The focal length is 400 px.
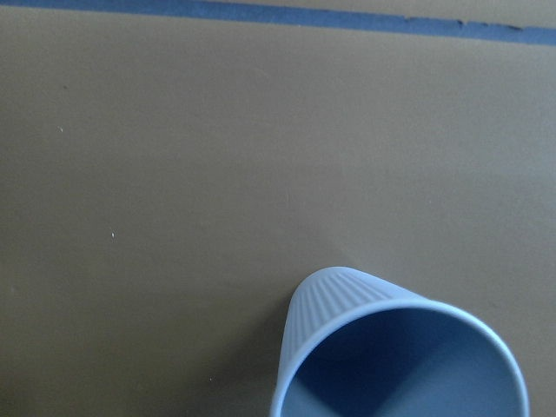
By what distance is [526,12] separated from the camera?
22.9cm

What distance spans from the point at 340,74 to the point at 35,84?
0.166 meters

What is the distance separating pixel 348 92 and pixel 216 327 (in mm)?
153

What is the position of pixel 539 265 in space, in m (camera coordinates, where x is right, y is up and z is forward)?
(0.154, -0.032, 0.238)

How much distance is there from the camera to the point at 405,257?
0.234 meters

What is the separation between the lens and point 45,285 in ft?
0.736

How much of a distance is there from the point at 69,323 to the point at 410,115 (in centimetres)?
22.5

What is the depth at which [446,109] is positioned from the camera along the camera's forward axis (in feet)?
0.754

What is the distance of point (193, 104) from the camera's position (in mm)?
223

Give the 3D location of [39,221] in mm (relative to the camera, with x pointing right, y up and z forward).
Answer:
(-131, -6, 222)

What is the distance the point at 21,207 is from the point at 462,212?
0.813ft

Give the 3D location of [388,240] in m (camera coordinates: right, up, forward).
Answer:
(0.063, -0.017, 0.233)

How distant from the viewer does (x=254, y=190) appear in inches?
8.94

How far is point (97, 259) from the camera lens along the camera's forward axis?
0.225 meters

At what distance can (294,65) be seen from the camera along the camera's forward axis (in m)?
0.224

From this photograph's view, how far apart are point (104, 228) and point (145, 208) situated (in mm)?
25

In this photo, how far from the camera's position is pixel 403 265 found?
23.4cm

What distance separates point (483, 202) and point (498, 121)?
4.8 centimetres
